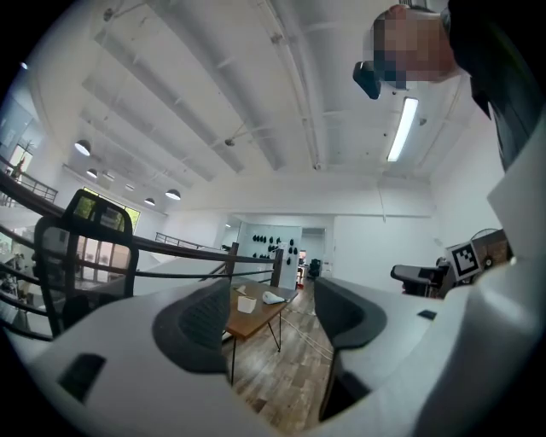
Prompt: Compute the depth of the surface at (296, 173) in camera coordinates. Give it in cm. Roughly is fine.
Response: Depth: 342 centimetres.

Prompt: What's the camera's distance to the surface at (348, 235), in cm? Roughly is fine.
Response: Looks like 241 centimetres.

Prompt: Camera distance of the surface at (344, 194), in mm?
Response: It's 2708 millimetres away.

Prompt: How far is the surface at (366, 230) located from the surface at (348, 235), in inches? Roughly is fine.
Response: Straight line: 15 inches.

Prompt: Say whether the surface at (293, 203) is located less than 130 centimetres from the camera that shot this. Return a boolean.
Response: false

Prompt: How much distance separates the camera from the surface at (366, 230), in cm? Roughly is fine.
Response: The surface at (366, 230) sits about 229 centimetres away.

